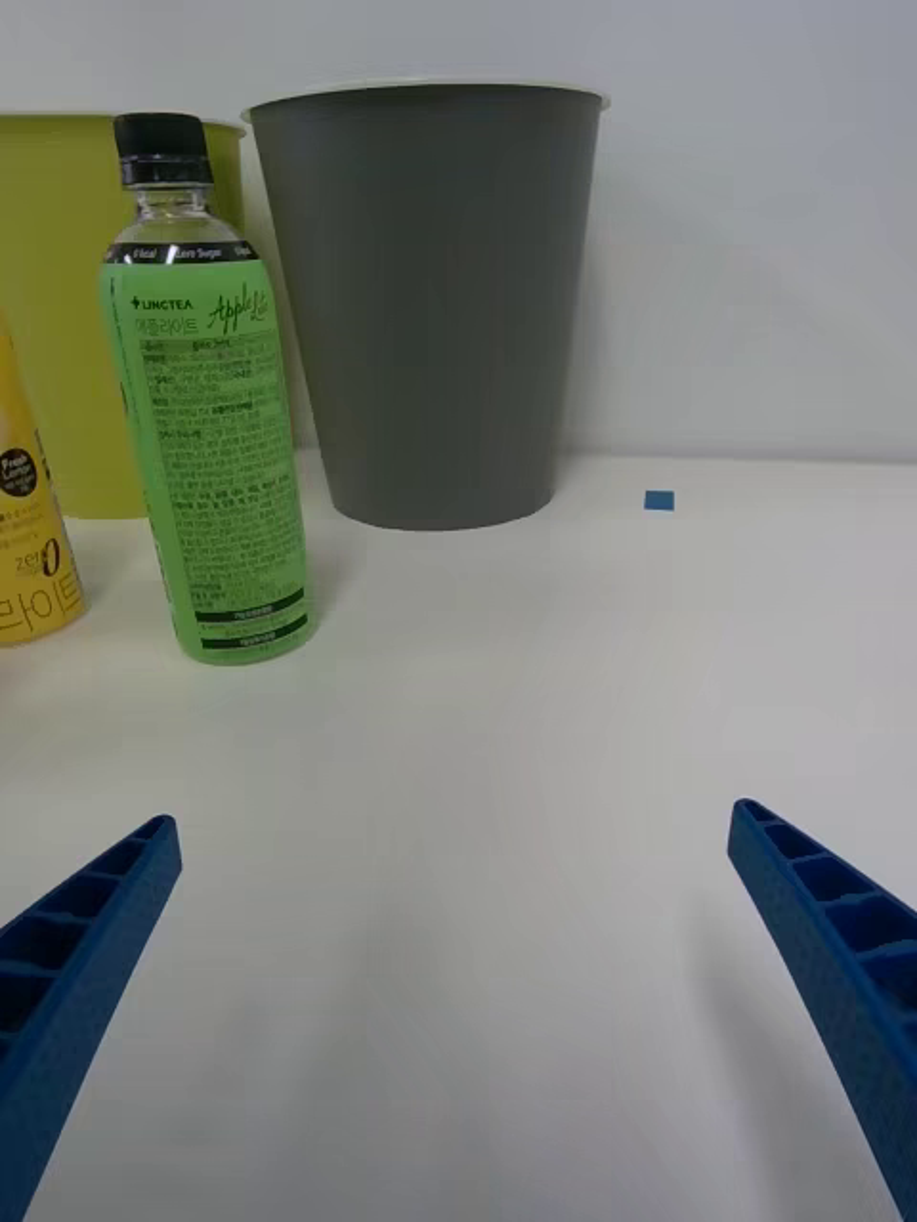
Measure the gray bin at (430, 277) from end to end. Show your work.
Physical size ≈ 22.6 cm
Opposite edges: (426, 84), (426, 527)
Size in pixels = 527 - 84 = 443 px
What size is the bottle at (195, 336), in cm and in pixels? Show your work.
Physical size ≈ 20.4 cm
Opposite edges: (146, 114), (266, 656)
Size in pixels = √((266 - 146)² + (656 - 114)²) = 555 px
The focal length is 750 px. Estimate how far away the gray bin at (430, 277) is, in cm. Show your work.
Depth = focal length · physical size / size in pixels = 750 · 22.6 / 443 = 38.3 cm
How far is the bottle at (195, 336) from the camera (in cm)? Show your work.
Depth = focal length · physical size / size in pixels = 750 · 20.4 / 555 = 27.6 cm
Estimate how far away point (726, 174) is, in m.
0.498
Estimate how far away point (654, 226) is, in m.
0.519
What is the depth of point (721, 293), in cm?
53.4
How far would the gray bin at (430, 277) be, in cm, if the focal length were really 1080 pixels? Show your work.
Depth = focal length · physical size / size in pixels = 1080 · 22.6 / 443 = 55.1 cm
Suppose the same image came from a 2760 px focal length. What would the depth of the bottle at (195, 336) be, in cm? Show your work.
Depth = focal length · physical size / size in pixels = 2760 · 20.4 / 555 = 101.4 cm
